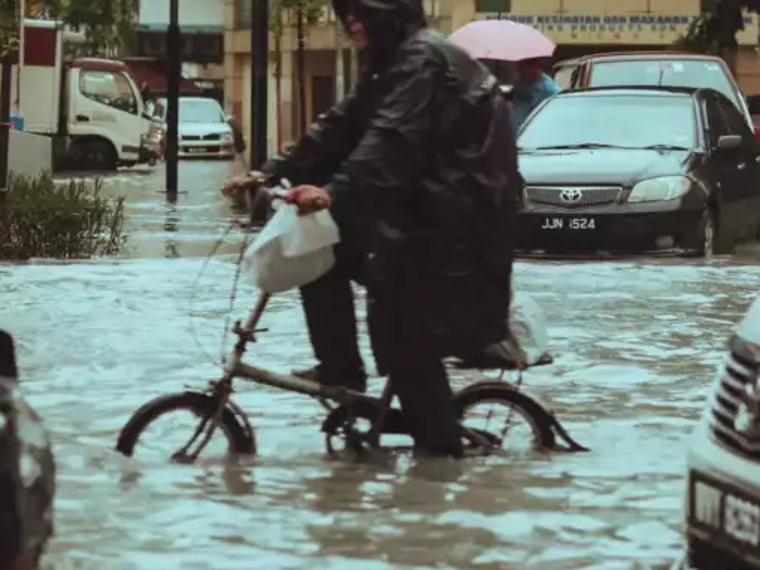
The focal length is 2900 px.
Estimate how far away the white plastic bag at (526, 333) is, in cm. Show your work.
Opposite edges: (519, 293), (532, 365)
True span ≈ 24.3 cm
Span in pixels = sqrt((532 - 519)^2 + (365 - 293)^2) = 73 px
Depth = focal length * true span / span in pixels = 2900 * 24.3 / 73 = 965.3 cm
